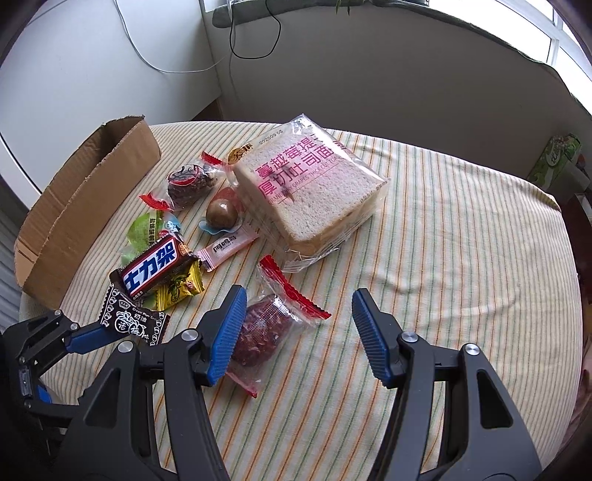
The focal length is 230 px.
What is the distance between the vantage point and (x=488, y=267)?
0.467 ft

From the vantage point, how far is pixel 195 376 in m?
0.06

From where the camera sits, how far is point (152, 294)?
150 mm

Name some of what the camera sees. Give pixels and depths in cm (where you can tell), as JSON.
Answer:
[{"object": "pink sachet", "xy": [225, 249], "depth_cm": 16.8}, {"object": "cardboard box", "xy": [85, 207]}, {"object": "black patterned candy packet", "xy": [129, 318], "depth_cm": 11.9}]

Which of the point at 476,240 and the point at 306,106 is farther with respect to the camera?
the point at 306,106

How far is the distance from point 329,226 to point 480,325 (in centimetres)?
14.1

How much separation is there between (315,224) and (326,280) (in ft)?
0.13

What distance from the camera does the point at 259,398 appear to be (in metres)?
0.11

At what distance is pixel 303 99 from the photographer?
22.90 inches

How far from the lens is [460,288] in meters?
0.14

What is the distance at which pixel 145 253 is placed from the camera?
144 millimetres

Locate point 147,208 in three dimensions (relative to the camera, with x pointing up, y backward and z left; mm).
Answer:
(27, -206, 161)

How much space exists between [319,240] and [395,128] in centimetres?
58.5

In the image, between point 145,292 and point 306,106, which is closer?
point 145,292

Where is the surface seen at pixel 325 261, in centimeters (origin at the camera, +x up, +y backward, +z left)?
(-2.0, -16.3, -2.0)

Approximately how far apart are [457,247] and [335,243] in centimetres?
10.9

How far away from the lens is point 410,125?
536 millimetres

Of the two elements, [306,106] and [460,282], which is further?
[306,106]
